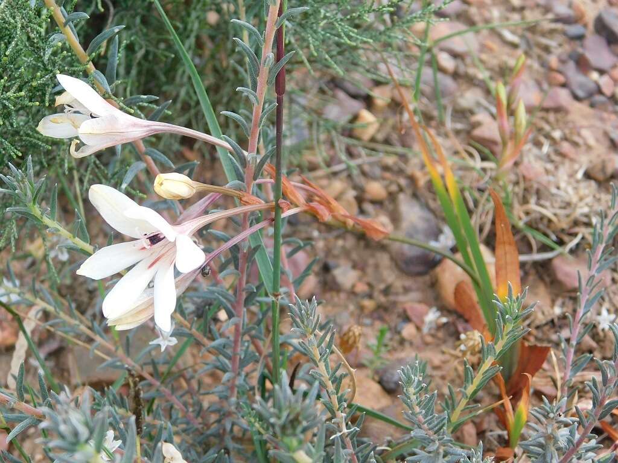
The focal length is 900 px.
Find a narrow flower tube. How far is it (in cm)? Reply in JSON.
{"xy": [103, 122], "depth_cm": 22.1}
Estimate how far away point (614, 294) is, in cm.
33.9
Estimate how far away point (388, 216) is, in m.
0.40
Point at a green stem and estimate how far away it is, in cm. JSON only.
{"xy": [436, 252], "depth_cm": 31.1}
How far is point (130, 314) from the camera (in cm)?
21.7
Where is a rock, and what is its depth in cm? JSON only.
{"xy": [414, 230], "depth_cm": 38.2}
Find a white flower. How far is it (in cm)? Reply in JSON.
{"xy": [142, 254], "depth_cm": 22.1}
